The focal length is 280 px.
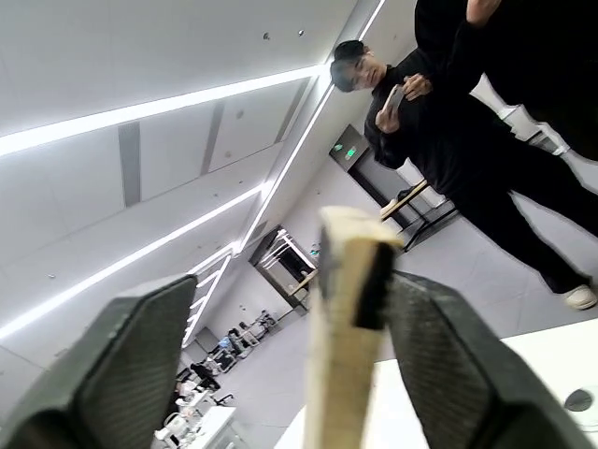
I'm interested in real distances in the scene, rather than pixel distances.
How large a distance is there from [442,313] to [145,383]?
67 millimetres

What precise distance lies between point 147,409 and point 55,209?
2.667 meters

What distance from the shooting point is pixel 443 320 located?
6.0 cm

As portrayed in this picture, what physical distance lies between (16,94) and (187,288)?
2.065 meters

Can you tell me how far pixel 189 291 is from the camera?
89mm

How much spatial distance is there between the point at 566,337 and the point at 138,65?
2274 mm

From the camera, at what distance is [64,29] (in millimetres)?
1358

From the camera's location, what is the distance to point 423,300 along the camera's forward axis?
67 mm

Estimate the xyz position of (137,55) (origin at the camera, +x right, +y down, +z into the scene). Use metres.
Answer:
(-0.961, -1.131, 1.703)

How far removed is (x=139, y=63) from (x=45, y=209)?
1.219 metres

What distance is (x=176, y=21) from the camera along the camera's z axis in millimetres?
1719

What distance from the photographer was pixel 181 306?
83 millimetres

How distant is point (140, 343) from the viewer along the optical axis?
0.206 feet

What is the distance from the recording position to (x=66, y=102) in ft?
5.286

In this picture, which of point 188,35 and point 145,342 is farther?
point 188,35

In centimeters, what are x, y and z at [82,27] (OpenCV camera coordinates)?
(-108.9, -109.5, 141.2)

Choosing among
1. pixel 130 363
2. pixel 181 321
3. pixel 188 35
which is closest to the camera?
pixel 130 363

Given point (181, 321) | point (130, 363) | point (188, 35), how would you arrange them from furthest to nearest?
point (188, 35), point (181, 321), point (130, 363)

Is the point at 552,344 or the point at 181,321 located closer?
the point at 181,321

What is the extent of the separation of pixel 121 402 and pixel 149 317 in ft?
0.058

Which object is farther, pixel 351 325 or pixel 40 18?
pixel 40 18

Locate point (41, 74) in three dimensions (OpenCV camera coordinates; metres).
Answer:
(-1.309, -0.866, 1.422)

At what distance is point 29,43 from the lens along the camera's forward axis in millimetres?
1298
